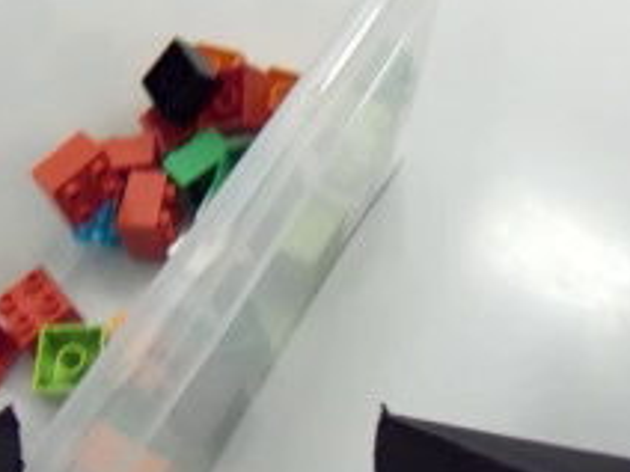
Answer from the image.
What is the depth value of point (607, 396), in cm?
Close to 28.4 centimetres.
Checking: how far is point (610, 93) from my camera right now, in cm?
Maybe 37.8 centimetres.
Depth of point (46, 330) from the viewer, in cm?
Its depth is about 28.0 centimetres.
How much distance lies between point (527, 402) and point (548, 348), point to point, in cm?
Looks like 2.8 centimetres.
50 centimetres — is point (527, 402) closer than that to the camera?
Yes.
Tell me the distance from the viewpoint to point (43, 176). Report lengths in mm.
About 305 millimetres.
